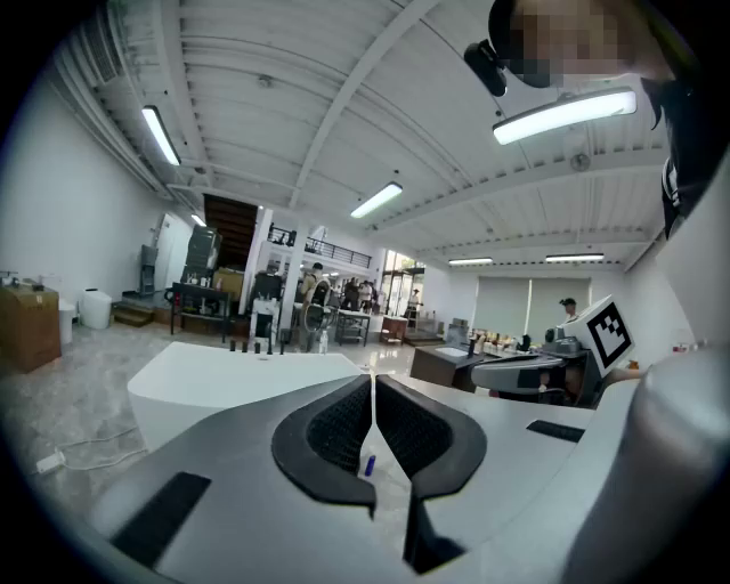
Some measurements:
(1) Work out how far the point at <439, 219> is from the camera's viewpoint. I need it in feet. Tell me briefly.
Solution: Depth: 9.9 feet.
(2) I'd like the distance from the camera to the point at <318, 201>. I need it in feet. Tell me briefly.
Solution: Around 10.1 feet.
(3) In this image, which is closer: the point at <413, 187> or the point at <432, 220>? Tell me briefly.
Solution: The point at <413, 187> is nearer.
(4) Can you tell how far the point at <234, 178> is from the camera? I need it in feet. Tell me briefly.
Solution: 7.6 feet, roughly.
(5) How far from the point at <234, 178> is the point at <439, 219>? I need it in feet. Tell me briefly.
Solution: Approximately 12.7 feet.
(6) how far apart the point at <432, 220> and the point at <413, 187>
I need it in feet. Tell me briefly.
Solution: Best guess: 3.4 feet.
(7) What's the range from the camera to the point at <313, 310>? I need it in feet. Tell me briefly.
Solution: I'd estimate 8.8 feet.
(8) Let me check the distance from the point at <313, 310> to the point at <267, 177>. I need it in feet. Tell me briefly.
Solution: Just about 7.3 feet.
